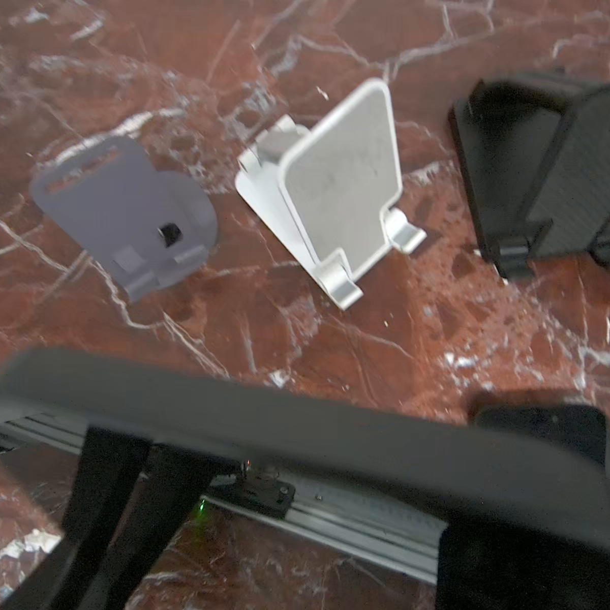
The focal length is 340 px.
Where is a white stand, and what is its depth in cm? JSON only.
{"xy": [318, 181], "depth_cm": 16.0}
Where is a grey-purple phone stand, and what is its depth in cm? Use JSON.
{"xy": [138, 214], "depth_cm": 18.9}
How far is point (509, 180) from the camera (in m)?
0.223
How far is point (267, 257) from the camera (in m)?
0.242
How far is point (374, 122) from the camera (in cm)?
15.8
